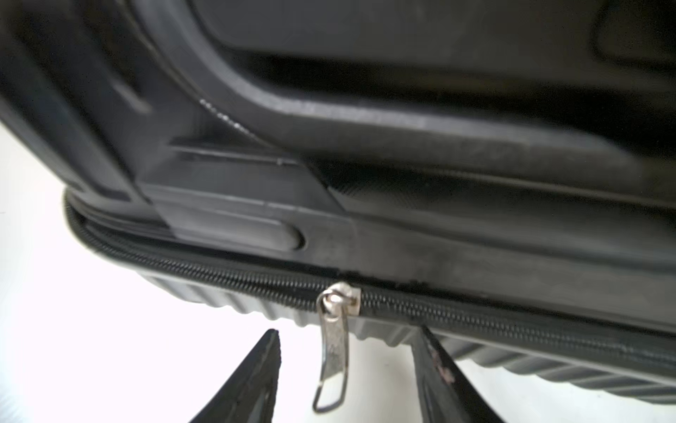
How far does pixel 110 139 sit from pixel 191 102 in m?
0.03

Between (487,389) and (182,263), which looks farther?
(487,389)

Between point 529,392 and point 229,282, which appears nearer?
point 229,282

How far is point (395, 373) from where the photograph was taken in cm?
16.7

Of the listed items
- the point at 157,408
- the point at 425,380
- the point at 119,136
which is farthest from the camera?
the point at 157,408

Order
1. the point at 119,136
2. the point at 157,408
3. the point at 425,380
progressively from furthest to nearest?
the point at 157,408 → the point at 425,380 → the point at 119,136

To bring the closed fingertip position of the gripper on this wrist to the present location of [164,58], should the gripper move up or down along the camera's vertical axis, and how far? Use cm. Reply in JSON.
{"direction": "up", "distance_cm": 8.0}

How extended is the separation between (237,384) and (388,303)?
0.188ft

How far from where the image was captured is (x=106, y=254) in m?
0.10

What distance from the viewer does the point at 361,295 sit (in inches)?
3.74

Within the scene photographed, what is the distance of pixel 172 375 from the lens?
0.515 feet

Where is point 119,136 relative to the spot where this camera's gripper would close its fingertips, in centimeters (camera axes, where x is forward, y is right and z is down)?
(-3.4, -5.7, -6.8)

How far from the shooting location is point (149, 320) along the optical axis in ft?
0.58

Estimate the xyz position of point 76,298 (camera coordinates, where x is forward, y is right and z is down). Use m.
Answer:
(0.182, -0.202, 0.064)

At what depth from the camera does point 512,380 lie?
169 mm

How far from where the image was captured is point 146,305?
7.21 inches

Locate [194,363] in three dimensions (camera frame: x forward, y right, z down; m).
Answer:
(0.162, -0.099, 0.098)

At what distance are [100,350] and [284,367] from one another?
0.13m

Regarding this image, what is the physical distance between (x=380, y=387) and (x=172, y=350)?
147 mm

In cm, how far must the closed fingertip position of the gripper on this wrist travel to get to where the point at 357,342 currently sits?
9.4

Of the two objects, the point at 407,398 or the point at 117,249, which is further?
the point at 407,398

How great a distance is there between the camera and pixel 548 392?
0.544 feet

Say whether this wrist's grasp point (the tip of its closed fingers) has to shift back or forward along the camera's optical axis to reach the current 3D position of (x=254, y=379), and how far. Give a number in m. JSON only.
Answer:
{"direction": "back", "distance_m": 0.025}

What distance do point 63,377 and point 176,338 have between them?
64 mm

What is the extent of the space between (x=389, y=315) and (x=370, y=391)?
99mm

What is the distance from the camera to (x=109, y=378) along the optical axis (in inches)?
6.04

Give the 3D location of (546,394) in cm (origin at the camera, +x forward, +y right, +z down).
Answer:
(16.5, 14.5, 12.1)
